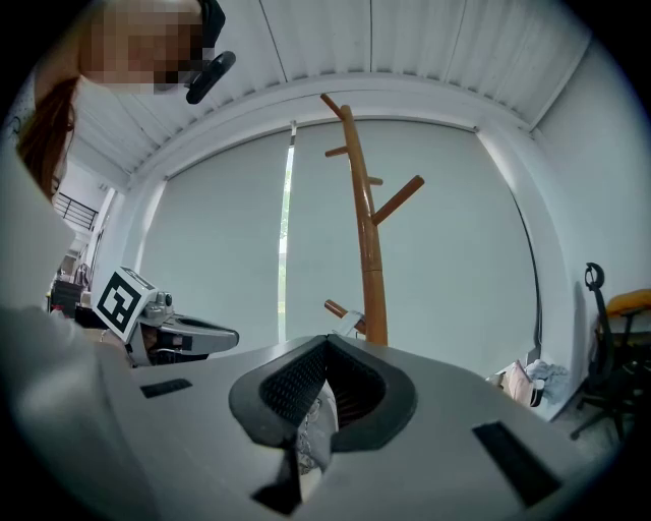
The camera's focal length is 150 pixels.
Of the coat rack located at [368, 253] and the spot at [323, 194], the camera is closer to the coat rack located at [368, 253].
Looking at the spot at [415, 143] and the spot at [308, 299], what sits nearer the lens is the spot at [308, 299].
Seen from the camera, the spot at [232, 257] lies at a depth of 839 millimeters.
